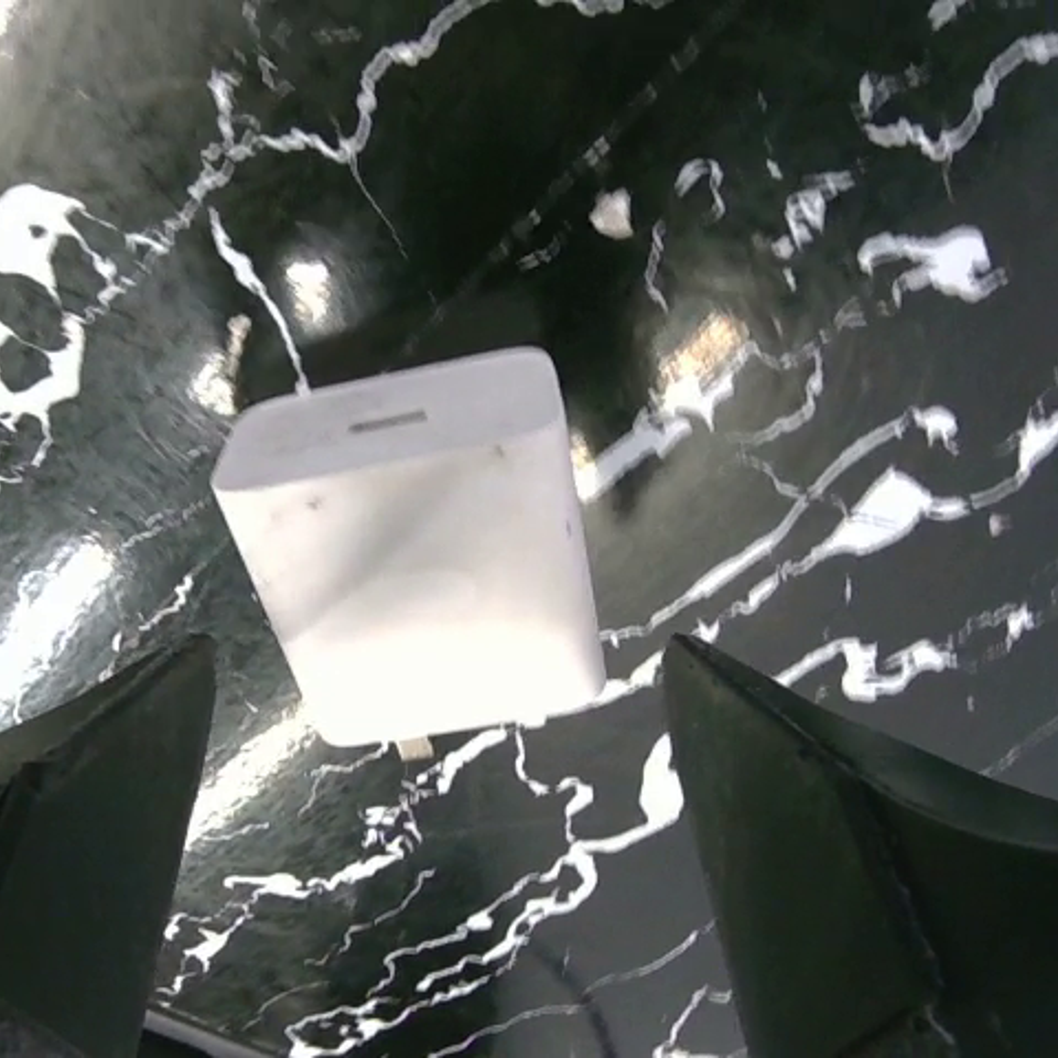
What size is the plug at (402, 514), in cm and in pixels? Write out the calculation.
Real size ≈ 6.2 cm
Edges: (374, 378), (447, 729)
Apparent size = √((447 - 374)² + (729 - 378)²) = 359 px
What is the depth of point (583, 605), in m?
0.139
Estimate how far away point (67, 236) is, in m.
0.135
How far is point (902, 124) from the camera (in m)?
0.126
